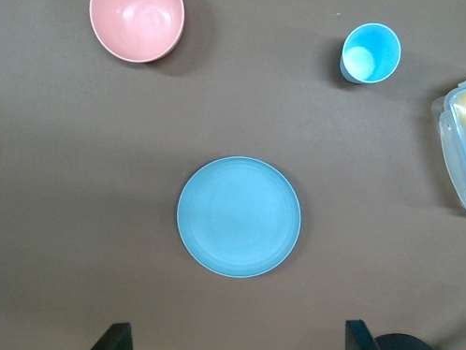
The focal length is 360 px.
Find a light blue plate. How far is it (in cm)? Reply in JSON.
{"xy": [239, 215], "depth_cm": 60.6}
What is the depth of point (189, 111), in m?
0.59
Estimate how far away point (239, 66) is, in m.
0.57
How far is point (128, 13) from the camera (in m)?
0.55
